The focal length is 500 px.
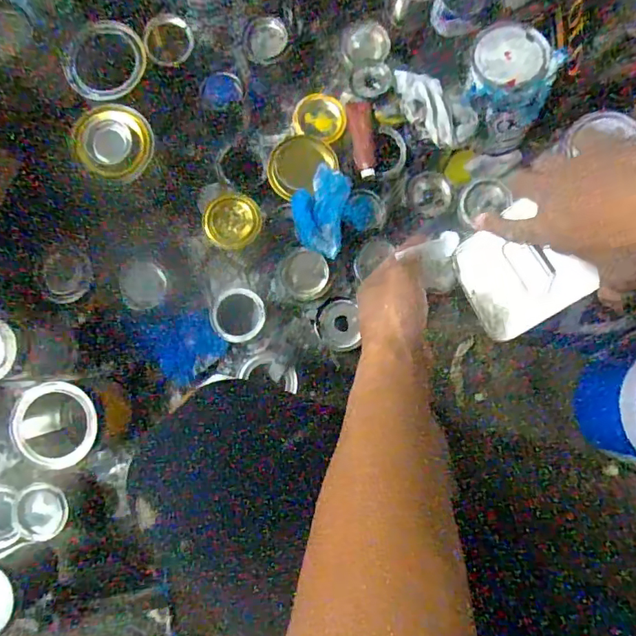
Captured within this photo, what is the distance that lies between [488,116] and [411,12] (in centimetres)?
17.7

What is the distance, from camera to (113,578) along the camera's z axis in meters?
0.70

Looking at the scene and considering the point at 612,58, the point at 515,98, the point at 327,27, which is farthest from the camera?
the point at 327,27

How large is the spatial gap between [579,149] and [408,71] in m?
0.25

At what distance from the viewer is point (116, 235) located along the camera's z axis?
0.67 meters

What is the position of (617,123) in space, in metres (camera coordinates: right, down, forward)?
(0.366, -0.237, 0.608)

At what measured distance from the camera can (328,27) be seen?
710 mm

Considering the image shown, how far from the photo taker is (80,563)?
68.4 cm

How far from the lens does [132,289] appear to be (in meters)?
0.69

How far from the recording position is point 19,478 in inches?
29.85

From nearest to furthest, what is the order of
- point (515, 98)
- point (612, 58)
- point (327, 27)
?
point (612, 58) < point (515, 98) < point (327, 27)

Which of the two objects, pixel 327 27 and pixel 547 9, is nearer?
pixel 547 9

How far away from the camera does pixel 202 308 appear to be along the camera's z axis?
2.415ft

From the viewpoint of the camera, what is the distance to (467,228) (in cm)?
70.4

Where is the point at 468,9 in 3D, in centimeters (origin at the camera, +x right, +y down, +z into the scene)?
(19.3, -39.6, 64.0)

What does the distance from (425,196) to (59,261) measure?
0.49 meters

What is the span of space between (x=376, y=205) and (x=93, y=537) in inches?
24.09

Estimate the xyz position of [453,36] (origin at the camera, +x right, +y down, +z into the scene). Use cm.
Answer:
(17.9, -37.1, 65.7)

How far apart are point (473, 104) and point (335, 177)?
0.20 metres

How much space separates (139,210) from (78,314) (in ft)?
0.52

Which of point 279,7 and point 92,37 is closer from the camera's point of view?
point 92,37

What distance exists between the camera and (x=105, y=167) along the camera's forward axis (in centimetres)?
63.4

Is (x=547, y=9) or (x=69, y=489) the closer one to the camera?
(x=547, y=9)
